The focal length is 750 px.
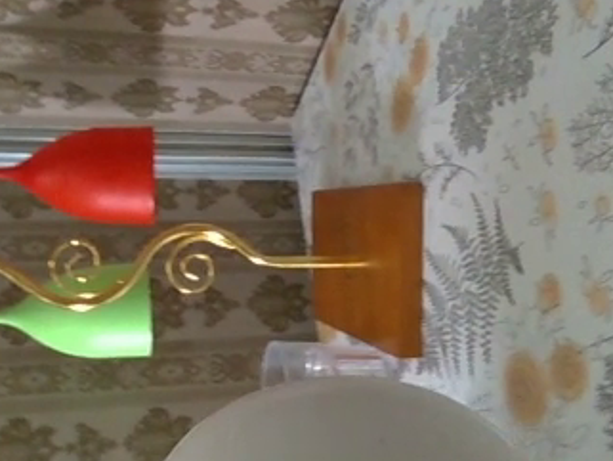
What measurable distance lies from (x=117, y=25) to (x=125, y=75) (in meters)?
0.08

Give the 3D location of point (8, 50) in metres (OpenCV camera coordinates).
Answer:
(-0.278, -0.167, 0.714)

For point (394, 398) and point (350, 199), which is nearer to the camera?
point (394, 398)

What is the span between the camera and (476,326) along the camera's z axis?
1.439 ft

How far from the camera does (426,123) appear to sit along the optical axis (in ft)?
1.65

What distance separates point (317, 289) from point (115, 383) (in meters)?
0.24

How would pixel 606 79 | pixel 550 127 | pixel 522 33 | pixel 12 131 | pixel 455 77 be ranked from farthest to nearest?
pixel 12 131 > pixel 455 77 > pixel 522 33 > pixel 550 127 > pixel 606 79

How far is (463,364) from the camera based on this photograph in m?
0.46

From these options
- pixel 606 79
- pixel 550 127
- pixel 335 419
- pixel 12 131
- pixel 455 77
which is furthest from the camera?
pixel 12 131

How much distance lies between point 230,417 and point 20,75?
73.6 centimetres

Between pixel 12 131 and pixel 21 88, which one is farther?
pixel 12 131

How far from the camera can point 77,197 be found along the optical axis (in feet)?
2.05

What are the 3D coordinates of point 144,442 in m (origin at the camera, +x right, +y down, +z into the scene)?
(-0.164, 0.215, 0.751)

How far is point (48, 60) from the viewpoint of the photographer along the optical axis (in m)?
0.73

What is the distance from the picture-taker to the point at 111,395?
763 millimetres

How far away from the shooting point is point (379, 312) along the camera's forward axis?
0.54m

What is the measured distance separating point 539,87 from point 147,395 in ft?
1.78

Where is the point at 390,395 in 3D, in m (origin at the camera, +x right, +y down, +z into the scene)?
(0.010, 0.019, 0.086)

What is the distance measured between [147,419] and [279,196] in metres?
0.30

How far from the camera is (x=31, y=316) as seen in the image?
61.9cm

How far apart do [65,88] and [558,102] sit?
0.56 m

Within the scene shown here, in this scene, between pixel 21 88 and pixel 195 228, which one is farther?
pixel 21 88

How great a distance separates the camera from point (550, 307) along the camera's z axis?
0.36 meters
